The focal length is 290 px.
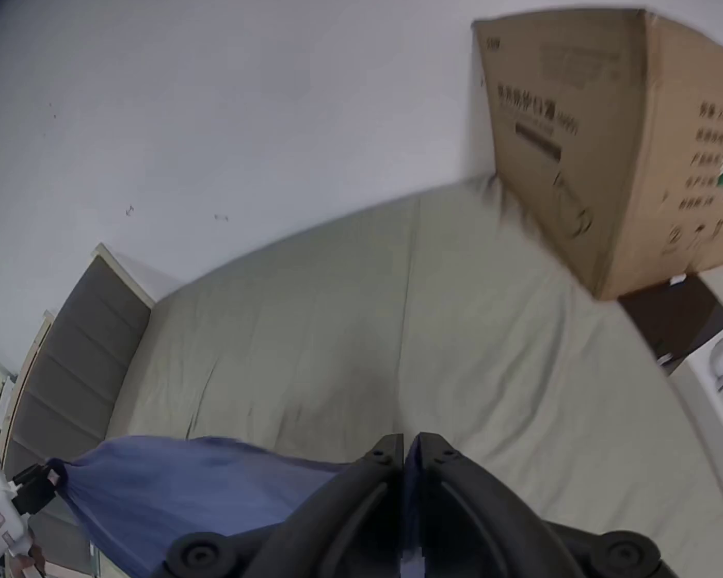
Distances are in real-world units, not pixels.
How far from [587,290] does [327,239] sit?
2.341 feet

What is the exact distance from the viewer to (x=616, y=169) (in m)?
0.296

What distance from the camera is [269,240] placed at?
104.0 centimetres

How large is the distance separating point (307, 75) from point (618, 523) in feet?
3.744

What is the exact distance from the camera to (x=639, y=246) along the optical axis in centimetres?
34.1

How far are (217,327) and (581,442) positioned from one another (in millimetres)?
905

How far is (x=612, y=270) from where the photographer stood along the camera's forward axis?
0.385 m

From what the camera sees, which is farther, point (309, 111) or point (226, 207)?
point (226, 207)

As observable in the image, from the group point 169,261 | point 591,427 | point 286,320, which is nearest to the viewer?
point 591,427

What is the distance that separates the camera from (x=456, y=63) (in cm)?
65.1

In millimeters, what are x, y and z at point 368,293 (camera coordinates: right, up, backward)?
(16, -10, -663)

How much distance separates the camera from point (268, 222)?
993 mm

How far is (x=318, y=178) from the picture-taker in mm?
899

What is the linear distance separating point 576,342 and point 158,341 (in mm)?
1238

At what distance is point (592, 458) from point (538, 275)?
1.230 feet

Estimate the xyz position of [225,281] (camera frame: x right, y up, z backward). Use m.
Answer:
(-0.479, 0.035, -0.975)

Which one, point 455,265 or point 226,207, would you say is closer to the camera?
point 455,265

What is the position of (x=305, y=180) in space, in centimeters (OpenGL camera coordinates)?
(-18.6, 34.6, -90.1)

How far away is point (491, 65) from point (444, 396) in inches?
32.70

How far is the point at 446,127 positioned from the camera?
0.790 metres

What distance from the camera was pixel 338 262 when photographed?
79.0 centimetres

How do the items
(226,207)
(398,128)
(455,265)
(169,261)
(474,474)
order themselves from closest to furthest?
(474,474) → (455,265) → (398,128) → (226,207) → (169,261)

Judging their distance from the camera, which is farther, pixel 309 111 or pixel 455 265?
pixel 309 111
